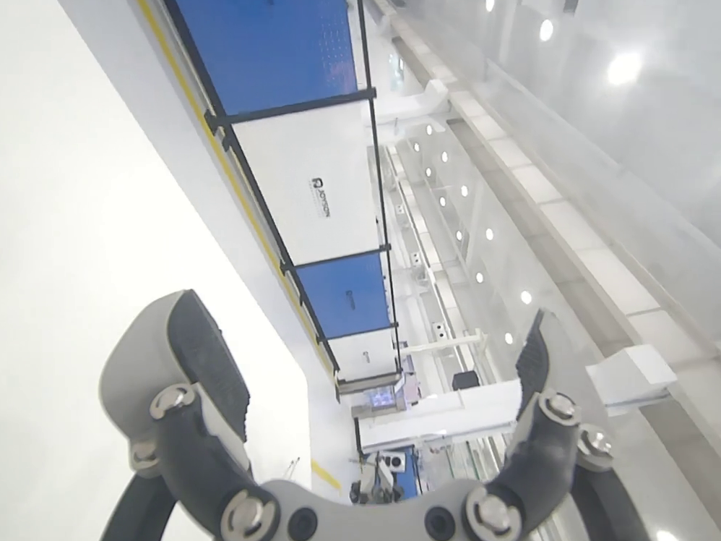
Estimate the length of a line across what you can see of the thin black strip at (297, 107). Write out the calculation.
Actual span ≈ 82.3 cm
Endpoints: (217, 123), (375, 92)
Apparent span = √((375 - 217)² + (123 - 92)²) = 161 px
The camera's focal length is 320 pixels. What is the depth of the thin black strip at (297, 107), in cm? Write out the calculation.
Depth = focal length × actual span / apparent span = 320 × 82.3 / 161 = 163.6 cm
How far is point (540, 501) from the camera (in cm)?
6.4
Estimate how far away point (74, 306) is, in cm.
25.4
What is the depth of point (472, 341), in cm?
469.2
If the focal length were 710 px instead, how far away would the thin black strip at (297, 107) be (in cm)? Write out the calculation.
Depth = focal length × actual span / apparent span = 710 × 82.3 / 161 = 362.9 cm
